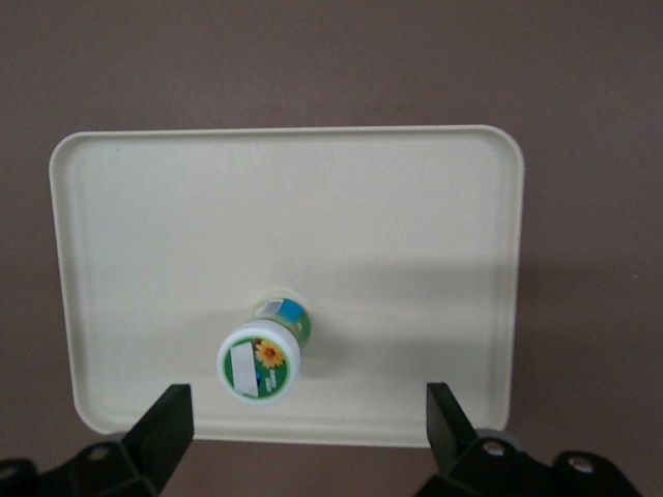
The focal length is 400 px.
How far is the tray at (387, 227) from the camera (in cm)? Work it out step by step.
Actual size ≈ 39.4 cm
Opposite edges: (63, 292), (515, 284)
Apparent size = √((515 - 63)² + (292 - 284)²) = 452 px
Distance from the camera = focal length × actual size / apparent size = 400 × 39.4 / 452 = 34.9 cm
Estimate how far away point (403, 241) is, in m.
0.330
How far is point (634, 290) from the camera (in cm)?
32.5
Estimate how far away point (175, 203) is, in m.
0.338
